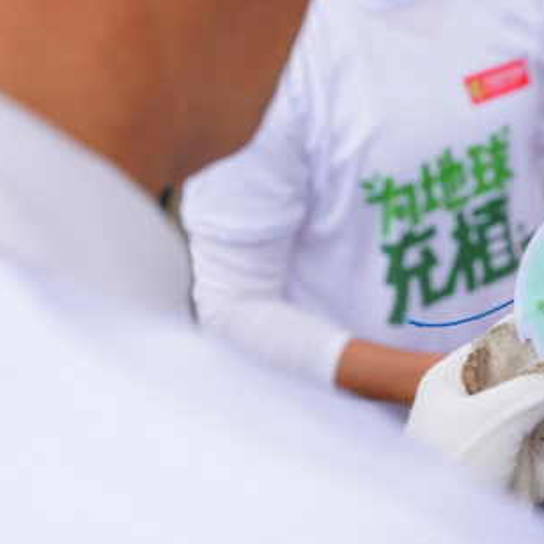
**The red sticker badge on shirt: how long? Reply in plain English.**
I'd guess 0.06 m.

